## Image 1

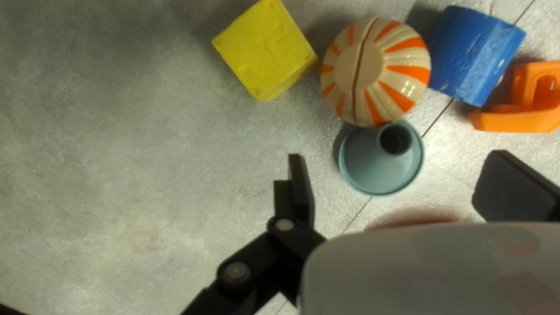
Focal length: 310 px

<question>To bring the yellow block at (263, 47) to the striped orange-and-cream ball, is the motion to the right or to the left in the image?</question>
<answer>Right.</answer>
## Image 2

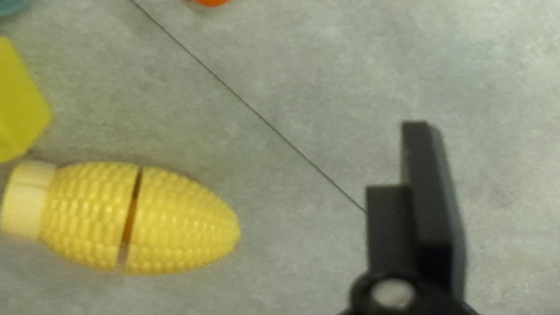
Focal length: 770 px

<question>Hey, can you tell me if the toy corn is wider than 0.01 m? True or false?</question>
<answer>True.</answer>
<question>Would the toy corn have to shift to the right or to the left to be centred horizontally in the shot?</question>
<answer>Right.</answer>
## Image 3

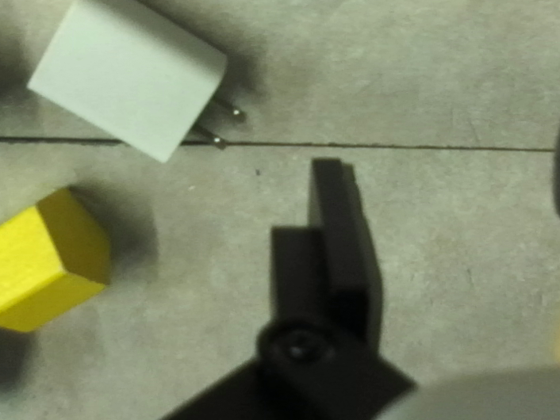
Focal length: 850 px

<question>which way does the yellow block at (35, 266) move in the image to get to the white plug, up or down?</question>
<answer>Up.</answer>
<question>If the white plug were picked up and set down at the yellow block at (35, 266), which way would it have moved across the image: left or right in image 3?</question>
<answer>Left.</answer>
